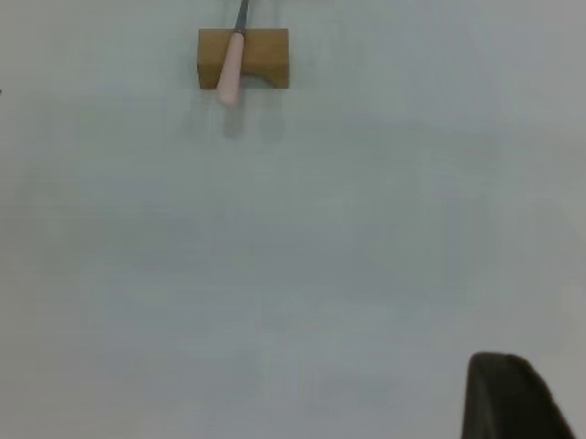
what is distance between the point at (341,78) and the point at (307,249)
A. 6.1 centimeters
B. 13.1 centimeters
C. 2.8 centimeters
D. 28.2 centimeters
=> B. 13.1 centimeters
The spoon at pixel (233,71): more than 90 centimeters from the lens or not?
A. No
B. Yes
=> A. No
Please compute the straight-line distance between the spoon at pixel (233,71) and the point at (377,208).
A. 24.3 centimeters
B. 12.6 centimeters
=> B. 12.6 centimeters
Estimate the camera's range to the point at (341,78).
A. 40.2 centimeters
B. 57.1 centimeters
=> B. 57.1 centimeters
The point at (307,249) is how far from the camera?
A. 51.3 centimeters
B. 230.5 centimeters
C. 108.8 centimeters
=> A. 51.3 centimeters
